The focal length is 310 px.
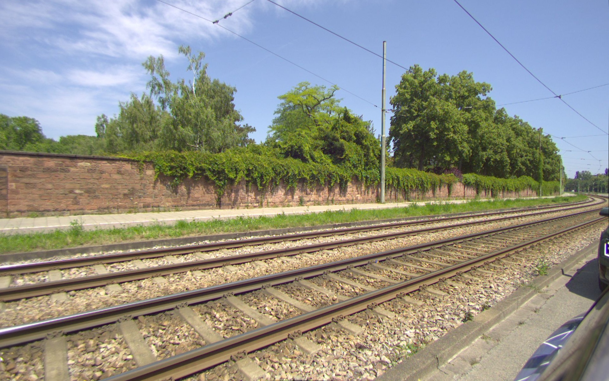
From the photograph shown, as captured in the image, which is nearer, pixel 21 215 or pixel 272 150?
pixel 21 215

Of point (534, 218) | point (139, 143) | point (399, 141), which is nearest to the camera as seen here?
point (534, 218)

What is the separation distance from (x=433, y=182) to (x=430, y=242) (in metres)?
22.7

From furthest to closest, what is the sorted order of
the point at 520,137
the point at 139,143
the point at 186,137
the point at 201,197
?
the point at 520,137
the point at 139,143
the point at 186,137
the point at 201,197

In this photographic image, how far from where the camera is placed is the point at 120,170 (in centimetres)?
1223

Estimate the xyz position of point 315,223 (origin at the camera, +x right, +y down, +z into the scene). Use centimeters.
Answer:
(51, 122, 1080)

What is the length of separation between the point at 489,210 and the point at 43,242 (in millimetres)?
22287

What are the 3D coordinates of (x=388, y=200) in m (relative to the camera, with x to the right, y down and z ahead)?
(6.86, 1.03, 24.60)

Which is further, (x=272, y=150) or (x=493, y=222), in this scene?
(x=272, y=150)

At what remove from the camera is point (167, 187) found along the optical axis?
1334 centimetres

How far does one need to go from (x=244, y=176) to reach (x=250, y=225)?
6.27 metres

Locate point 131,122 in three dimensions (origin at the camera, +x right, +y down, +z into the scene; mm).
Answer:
(-20813, -7679, 38788)

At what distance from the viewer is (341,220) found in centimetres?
1182

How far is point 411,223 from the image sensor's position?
13.0 metres

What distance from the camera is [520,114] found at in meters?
60.8

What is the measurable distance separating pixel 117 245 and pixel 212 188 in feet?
25.3

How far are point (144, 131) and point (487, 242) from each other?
3790 centimetres

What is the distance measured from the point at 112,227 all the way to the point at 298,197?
10650 millimetres

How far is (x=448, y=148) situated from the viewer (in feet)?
117

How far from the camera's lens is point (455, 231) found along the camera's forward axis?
11453 millimetres

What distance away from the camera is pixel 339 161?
822 inches

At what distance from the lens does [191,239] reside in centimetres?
799

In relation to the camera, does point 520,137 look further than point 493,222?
Yes
